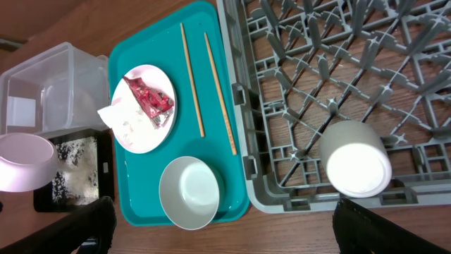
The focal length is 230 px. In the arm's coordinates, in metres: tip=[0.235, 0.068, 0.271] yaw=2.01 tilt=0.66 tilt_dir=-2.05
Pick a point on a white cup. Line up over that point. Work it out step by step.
White cup: pixel (354, 158)
Going straight down, the gripper lands at: (301, 163)
Offset right in the picture ≈ 0.060 m
Offset up in the picture ≈ 0.015 m
Picture right, in the arm's axes = (cos(yaw), sin(yaw)) = (cos(2.01), sin(2.01)) = (-0.425, 0.905)
Picture up, in the arm's axes = (-sin(yaw), cos(yaw)) = (-0.905, -0.425)
Move = offset right · picture right + offset up · picture up = 0.060 · (-0.425, 0.905) + 0.015 · (-0.905, -0.425) = (-0.039, 0.048) m
New position = tip + move = (0.235, 0.068) + (-0.039, 0.048) = (0.196, 0.116) m
Length of the move = √((-0.039)² + 0.048²) = 0.062 m
Already lined up (within 0.02 m)? 0.062 ≥ 0.02, so no
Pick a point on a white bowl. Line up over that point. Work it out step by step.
White bowl: pixel (190, 190)
Going straight down, the gripper lands at: (301, 163)
Offset right in the picture ≈ -0.199 m
Offset up in the picture ≈ -0.060 m
Picture right, in the arm's axes = (cos(yaw), sin(yaw)) = (cos(2.01), sin(2.01)) = (-0.425, 0.905)
Picture up, in the arm's axes = (-sin(yaw), cos(yaw)) = (-0.905, -0.425)
Move = offset right · picture right + offset up · picture up = -0.199 · (-0.425, 0.905) + (-0.060) · (-0.905, -0.425) = (0.139, -0.155) m
New position = tip + move = (0.235, 0.068) + (0.139, -0.155) = (0.374, -0.087) m
Length of the move = √(0.139² + (-0.155)²) = 0.208 m
Already lined up (within 0.02 m)? 0.208 ≥ 0.02, so no
